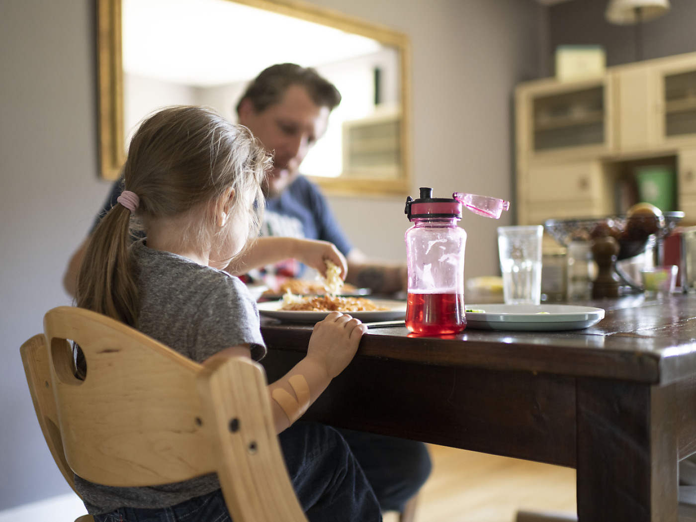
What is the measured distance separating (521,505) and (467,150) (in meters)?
2.27

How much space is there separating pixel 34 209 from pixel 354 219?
5.00 feet

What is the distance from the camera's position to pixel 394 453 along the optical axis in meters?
1.40

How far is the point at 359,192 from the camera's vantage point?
10.2 feet

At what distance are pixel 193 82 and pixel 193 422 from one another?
2.21 m

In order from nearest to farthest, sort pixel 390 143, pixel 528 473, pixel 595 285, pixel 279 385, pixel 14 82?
pixel 279 385
pixel 595 285
pixel 14 82
pixel 528 473
pixel 390 143

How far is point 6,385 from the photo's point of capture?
1.96m

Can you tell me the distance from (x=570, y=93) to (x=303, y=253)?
325cm

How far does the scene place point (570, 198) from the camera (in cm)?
386

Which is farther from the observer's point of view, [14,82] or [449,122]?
[449,122]

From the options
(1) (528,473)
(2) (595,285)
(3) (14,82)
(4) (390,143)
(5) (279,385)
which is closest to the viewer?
(5) (279,385)

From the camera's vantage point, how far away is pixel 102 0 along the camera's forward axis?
2.22m

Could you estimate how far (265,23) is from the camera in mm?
2723

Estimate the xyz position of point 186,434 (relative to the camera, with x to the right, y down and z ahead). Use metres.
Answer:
(-0.15, 0.16, 0.56)

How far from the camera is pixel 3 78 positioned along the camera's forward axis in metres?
1.98

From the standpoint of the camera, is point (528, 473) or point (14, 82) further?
point (528, 473)

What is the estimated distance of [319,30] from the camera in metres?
2.93

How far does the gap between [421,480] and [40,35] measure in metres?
1.87

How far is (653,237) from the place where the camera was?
1553 millimetres

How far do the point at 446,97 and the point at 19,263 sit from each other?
255cm

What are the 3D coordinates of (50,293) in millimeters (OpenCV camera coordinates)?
(-1017, 110, 2096)

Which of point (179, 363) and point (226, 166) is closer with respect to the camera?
point (179, 363)

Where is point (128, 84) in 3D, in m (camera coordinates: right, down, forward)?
(-0.82, -0.66, 2.29)
